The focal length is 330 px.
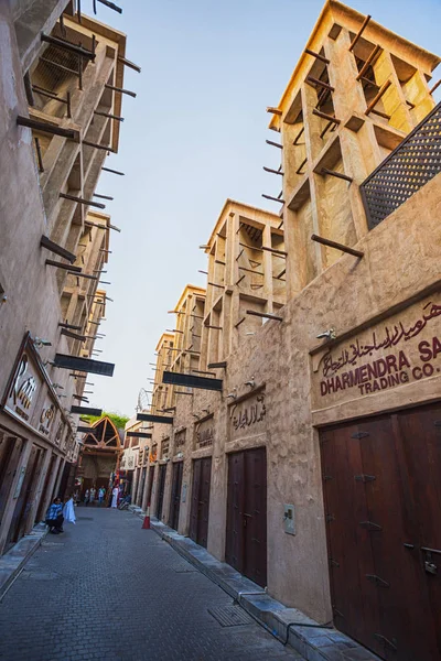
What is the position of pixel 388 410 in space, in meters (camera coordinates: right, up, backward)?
(2.05, -0.97, -4.04)

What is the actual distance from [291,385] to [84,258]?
12705mm

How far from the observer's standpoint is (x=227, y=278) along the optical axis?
42.5 ft

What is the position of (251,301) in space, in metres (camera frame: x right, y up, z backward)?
(1.22, 1.13, -12.84)

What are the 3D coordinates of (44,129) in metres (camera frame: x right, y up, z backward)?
(-2.34, 2.68, -4.41)

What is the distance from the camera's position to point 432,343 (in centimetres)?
374

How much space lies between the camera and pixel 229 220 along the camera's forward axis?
560 inches

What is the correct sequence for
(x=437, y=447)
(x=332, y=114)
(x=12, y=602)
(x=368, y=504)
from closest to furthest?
(x=437, y=447) → (x=368, y=504) → (x=12, y=602) → (x=332, y=114)

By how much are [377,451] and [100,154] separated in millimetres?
12959

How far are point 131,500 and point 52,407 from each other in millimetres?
20859

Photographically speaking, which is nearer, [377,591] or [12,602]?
[377,591]

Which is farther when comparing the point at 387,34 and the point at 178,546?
the point at 178,546

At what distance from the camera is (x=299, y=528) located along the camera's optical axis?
5.32 meters

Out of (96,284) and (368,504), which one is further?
(96,284)

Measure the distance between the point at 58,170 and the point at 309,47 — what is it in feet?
24.4

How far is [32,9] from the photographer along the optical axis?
4.79 meters

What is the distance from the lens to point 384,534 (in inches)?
153

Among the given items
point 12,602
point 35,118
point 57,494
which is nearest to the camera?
point 12,602

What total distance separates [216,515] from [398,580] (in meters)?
6.37

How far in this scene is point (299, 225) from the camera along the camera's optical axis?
8500 millimetres

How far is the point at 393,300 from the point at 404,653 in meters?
3.85

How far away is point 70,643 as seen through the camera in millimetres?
4102

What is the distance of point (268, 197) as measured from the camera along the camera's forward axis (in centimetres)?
910
